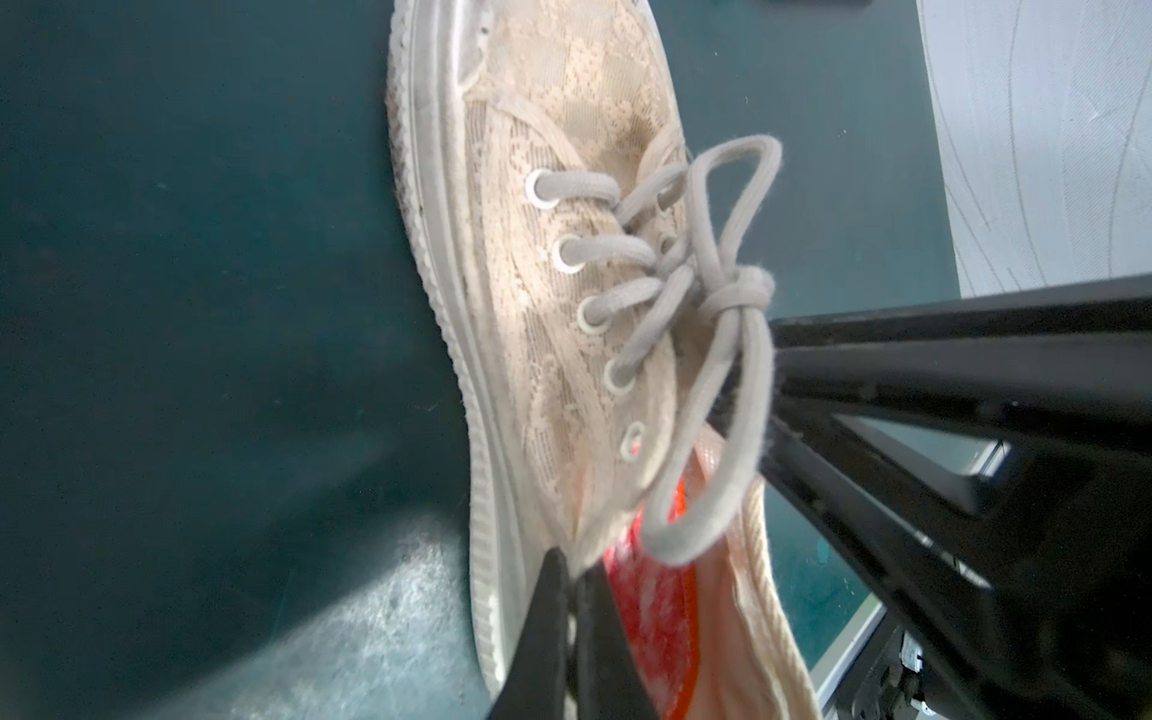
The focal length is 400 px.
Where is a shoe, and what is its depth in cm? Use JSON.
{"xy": [573, 263], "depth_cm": 11.5}
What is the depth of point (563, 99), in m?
0.121
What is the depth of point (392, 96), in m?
0.114
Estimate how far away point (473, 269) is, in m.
0.107
